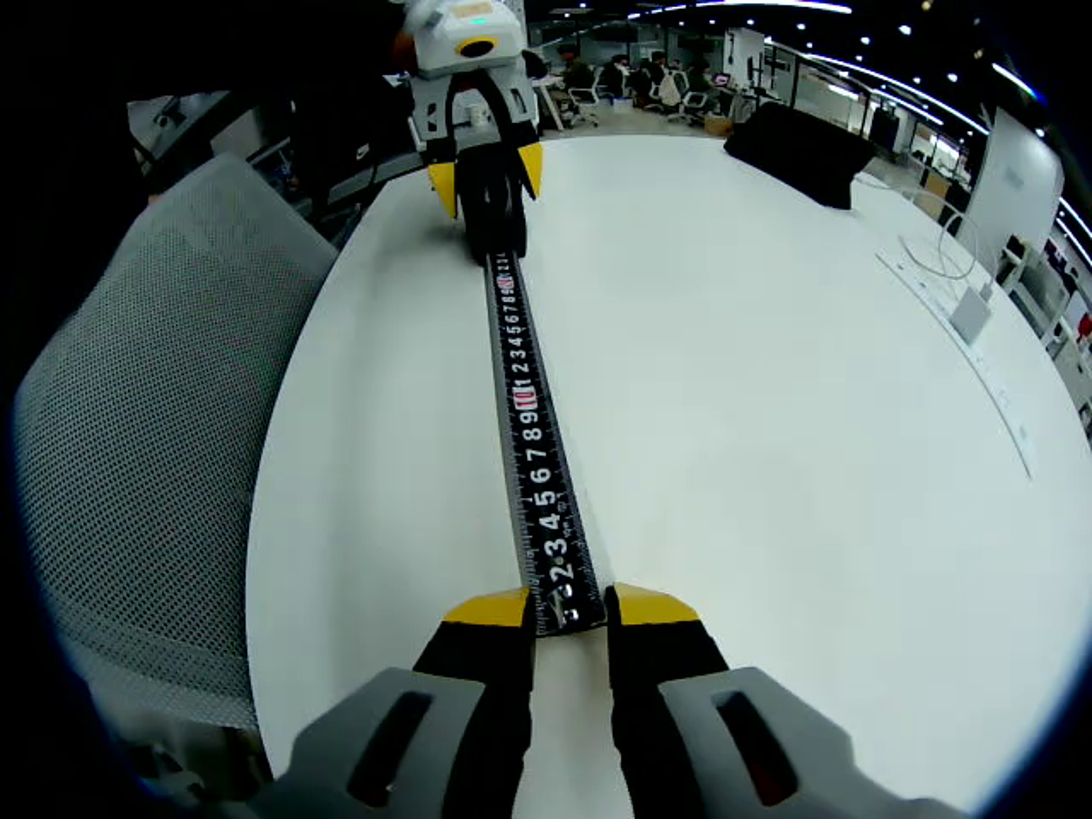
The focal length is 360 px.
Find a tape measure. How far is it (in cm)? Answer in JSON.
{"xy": [555, 558], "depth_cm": 12.5}
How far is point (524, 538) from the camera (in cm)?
13.0
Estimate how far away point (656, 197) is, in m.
0.313
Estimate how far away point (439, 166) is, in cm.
21.3
